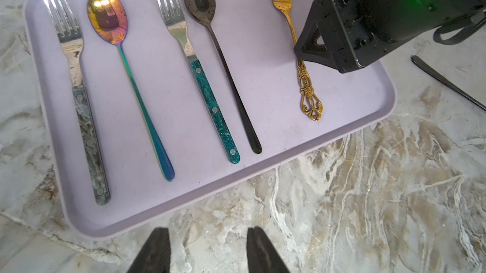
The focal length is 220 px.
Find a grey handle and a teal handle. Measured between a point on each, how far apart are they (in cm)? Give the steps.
Grey handle: pixel (85, 116), depth ≈ 22.5 cm
Teal handle: pixel (198, 71), depth ≈ 25.0 cm
Offset in the image plane ≈ 12.2 cm
Depth offset = 25.0 - 22.5 = 2.5 cm
Total distance = √(offset in the image plane² + depth offset²) = √(12.2² + 2.5²) = 12.5 cm
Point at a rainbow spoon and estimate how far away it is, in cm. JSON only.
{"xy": [107, 14], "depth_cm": 24.4}
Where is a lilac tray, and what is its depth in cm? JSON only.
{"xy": [356, 96], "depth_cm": 27.4}
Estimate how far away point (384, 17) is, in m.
0.160
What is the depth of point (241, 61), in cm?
26.8
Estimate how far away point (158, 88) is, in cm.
24.9
